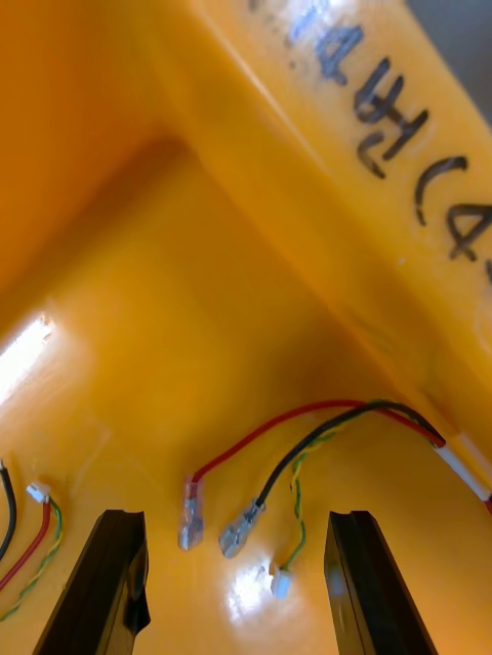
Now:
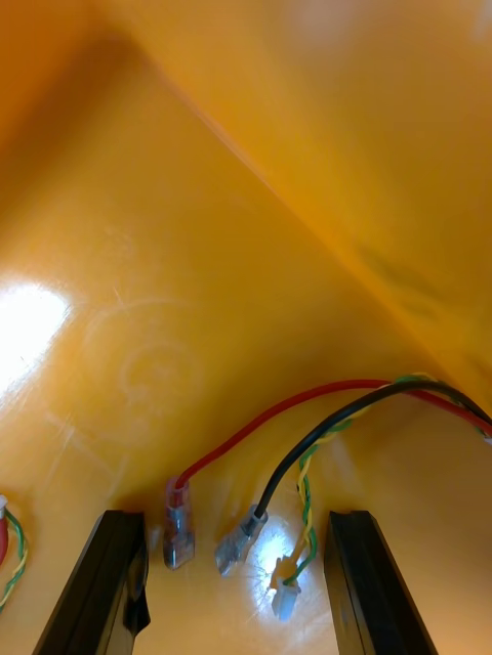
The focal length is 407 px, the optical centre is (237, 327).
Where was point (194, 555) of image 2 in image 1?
[201, 540]
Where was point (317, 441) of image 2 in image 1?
[306, 449]
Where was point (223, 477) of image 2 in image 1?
[230, 475]
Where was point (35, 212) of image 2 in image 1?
[97, 259]
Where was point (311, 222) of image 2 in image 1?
[308, 279]
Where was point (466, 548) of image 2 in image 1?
[421, 540]
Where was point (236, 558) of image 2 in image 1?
[238, 541]
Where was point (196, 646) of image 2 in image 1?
[197, 620]
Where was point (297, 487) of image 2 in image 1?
[291, 486]
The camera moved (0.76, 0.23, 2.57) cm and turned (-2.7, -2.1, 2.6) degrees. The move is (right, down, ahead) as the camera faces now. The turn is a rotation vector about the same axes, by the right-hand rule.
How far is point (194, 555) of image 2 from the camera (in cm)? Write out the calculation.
Match in image 1: (201, 540)
Lens distortion: small
Corrected for the turn = (201, 540) rotated by (2.7, 2.1, -2.6) degrees = (226, 517)
Shift in y = 517 − 555 = -38 px
Pixels from centre = 517 − 327 = 190 px
Depth = (focal length × move down − pixels from centre × move ahead) ÷ shift = (407 × 0.23 − 190 × 2.57) ÷ (-38) = (93.61 − 488.3) ÷ (-38) = -394.69 ÷ (-38) = 10.4 cm
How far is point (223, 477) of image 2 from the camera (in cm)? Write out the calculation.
Match in image 1: (230, 475)
Lens distortion: small
Corrected for the turn = (230, 475) rotated by (2.7, 2.1, -2.6) degrees = (251, 454)
Shift in x = 251 − 223 = 28 px
Pixels from centre = 251 − 237 = 14 px
Depth = (focal length × move right − pixels from centre × move ahead) ÷ shift = (407 × 0.76 − 14 × 2.57) ÷ 28 = (309.32 − 35.98) ÷ 28 = 273.34 ÷ 28 = 9.8 cm
